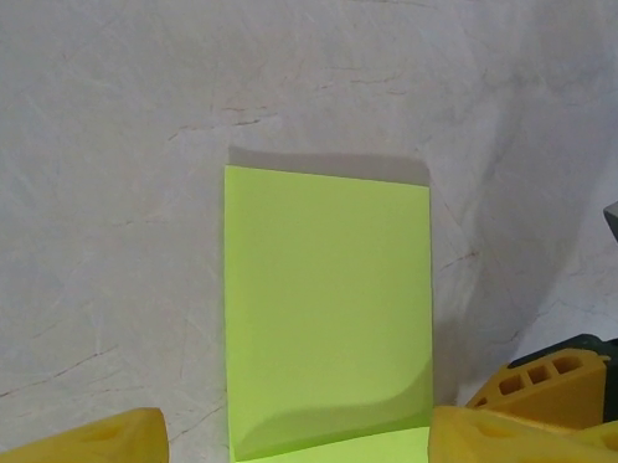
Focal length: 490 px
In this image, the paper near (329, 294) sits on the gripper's right.
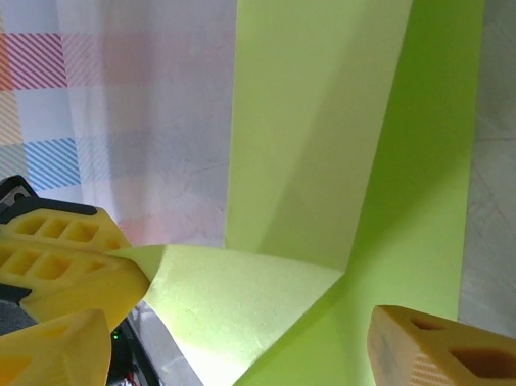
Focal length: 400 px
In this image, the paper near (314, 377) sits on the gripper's right.
